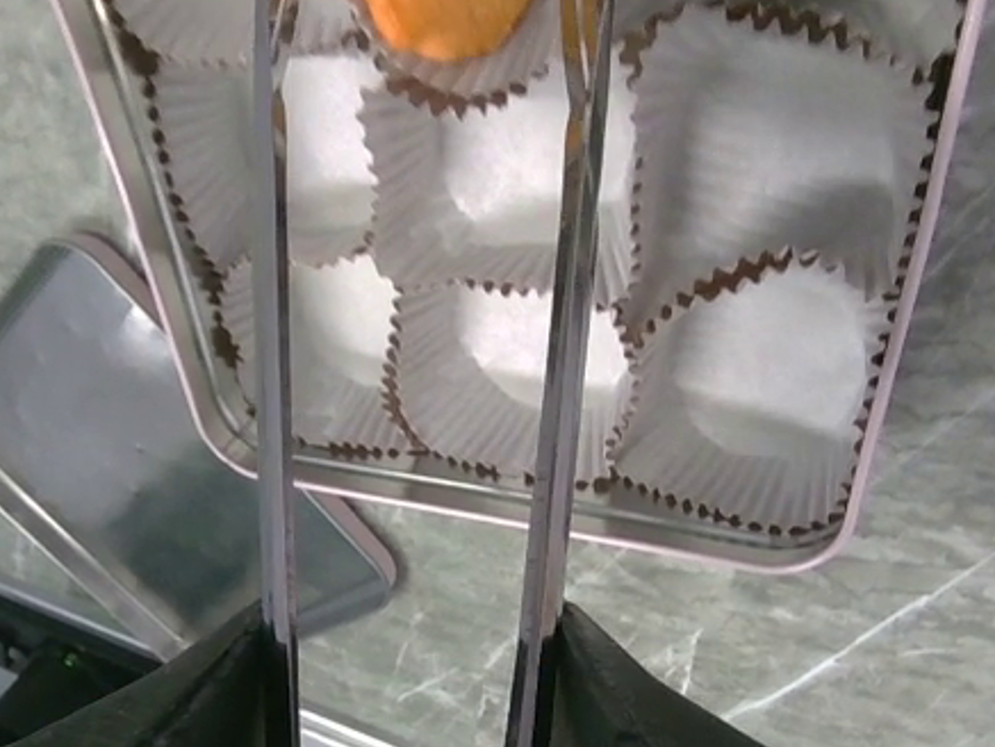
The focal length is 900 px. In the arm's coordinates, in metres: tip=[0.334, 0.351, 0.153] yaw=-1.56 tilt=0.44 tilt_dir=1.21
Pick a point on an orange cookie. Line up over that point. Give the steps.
Orange cookie: pixel (440, 12)
Spot straight below the gripper: (595, 330)
Error right in the image: about -0.042 m
Error up in the image: about 0.066 m
Image right, in the arm's axes = (cos(yaw), sin(yaw)) = (cos(-1.56), sin(-1.56)) = (0.011, -1.000)
Image up, in the arm's axes = (-sin(yaw), cos(yaw)) = (1.000, 0.011)
Move = error right * image right + error up * image up = -0.042 * (0.011, -1.000) + 0.066 * (1.000, 0.011) = (0.066, 0.043) m
Goal = tip + move = (0.334, 0.351) + (0.066, 0.043) = (0.400, 0.394) m
Length of the move = sqrt(0.066^2 + 0.043^2) = 0.079 m
Lined up to begin with (within 0.02 m)? 0.079 >= 0.02, so no
